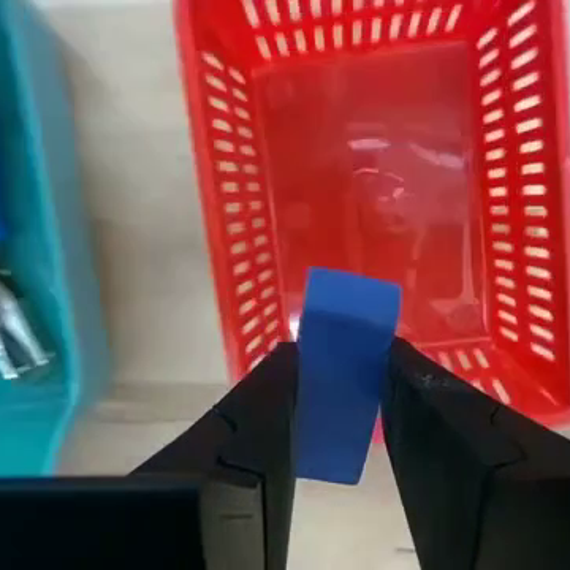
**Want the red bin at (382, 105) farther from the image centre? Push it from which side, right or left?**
left

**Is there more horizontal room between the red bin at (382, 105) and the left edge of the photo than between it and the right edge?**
yes

